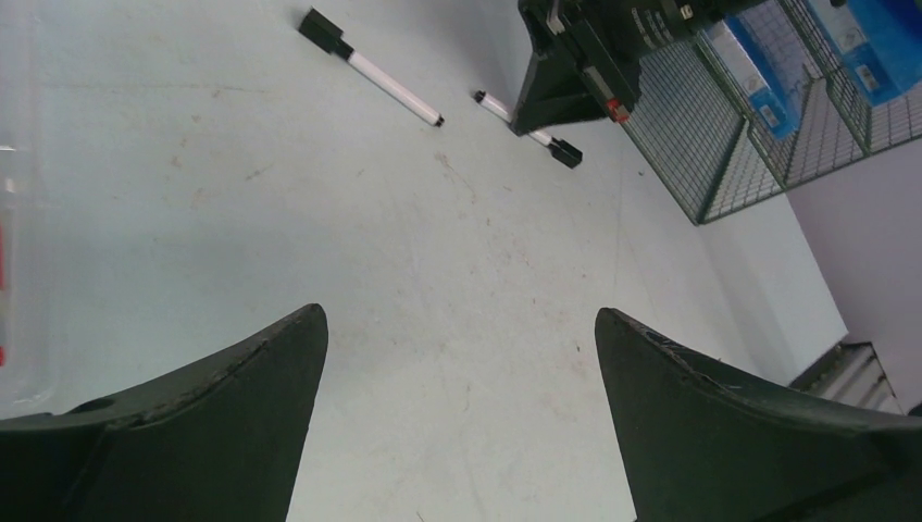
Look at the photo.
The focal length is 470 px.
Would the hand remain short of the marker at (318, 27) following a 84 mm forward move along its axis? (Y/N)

Y.

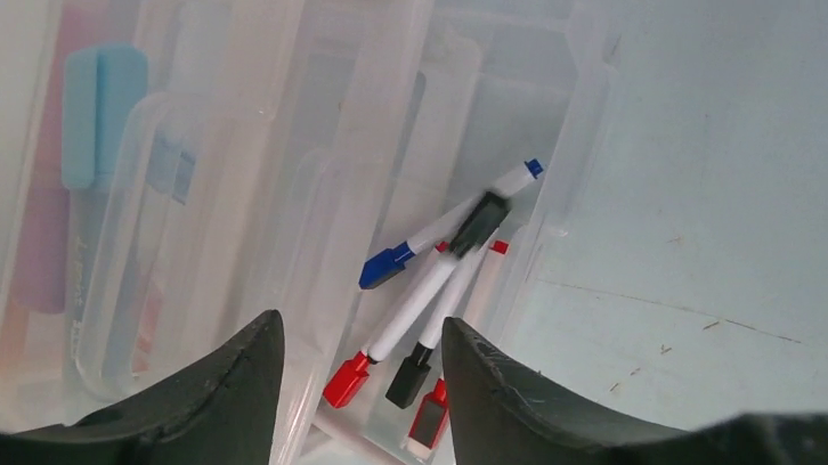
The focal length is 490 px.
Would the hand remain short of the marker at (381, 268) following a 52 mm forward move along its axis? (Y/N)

Y.

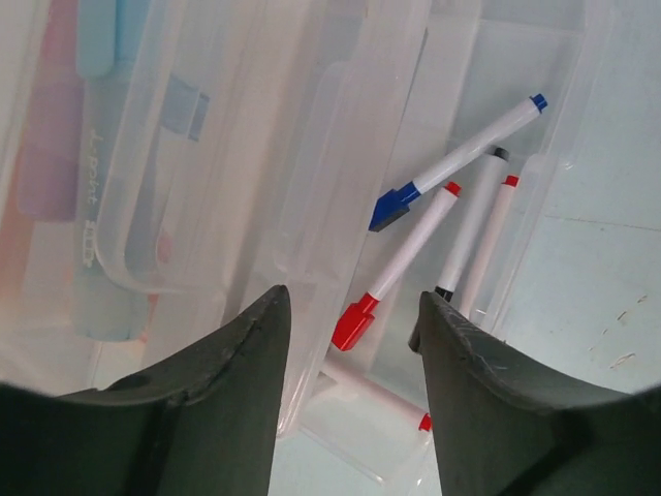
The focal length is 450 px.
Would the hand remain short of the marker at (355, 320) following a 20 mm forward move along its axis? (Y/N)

Y.

